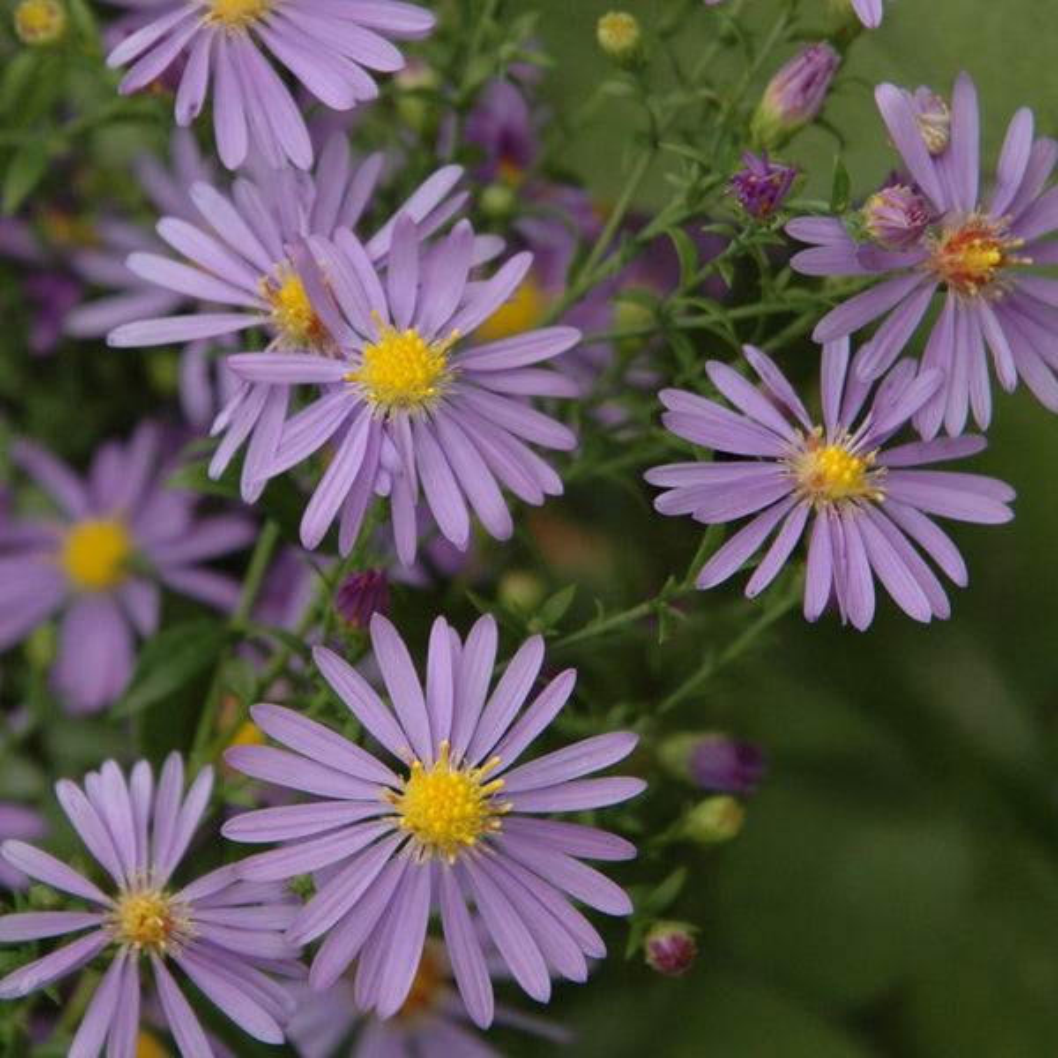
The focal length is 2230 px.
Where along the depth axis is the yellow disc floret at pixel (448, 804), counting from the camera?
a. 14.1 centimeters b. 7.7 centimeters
a.
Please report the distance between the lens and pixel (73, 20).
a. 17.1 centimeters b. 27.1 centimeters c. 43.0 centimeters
a.
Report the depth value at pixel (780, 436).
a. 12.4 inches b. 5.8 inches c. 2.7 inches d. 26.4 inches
b.
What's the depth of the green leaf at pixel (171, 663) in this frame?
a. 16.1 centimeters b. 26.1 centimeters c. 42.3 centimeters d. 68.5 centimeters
a.
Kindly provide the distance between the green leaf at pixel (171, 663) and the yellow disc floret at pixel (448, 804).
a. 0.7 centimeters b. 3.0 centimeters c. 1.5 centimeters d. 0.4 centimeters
b.
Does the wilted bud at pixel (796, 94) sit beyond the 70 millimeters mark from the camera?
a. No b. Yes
b.
